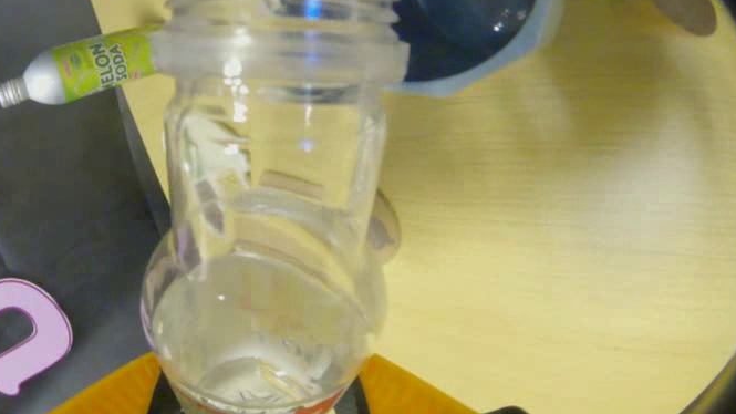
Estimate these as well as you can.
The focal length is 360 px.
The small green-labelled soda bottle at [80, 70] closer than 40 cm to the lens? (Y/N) Y
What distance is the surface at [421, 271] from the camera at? ~28.2 cm
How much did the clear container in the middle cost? The photo can't show what it cost, so I can't tell.
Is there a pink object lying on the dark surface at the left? Yes, there is.
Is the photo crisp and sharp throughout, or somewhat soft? It is somewhat soft and blurry rather than crisp.
